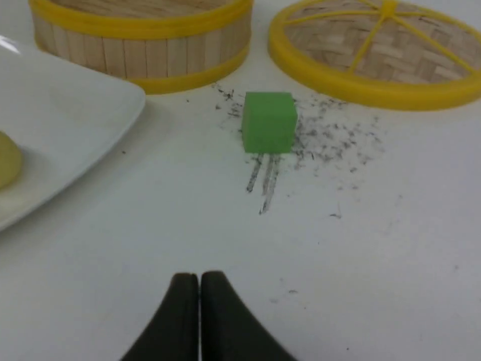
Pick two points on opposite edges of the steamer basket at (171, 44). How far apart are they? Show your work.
Physical size ≈ 20.1 cm
Edges: (39, 46), (248, 46)
Apparent size = 248 − 39 = 209 px
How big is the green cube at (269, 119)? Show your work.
Physical size ≈ 4.5 cm
Edges: (269, 153), (270, 92)
Apparent size = √((270 − 269)² + (153 − 92)²) = 61 px
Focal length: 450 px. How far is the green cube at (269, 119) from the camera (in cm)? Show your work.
Depth = focal length × physical size / apparent size = 450 × 4.5 / 61 = 33.2 cm
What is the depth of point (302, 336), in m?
0.23
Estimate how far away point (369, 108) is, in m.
0.39
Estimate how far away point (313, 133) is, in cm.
36.3
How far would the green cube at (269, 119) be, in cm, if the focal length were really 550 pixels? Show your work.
Depth = focal length × physical size / apparent size = 550 × 4.5 / 61 = 40.6 cm
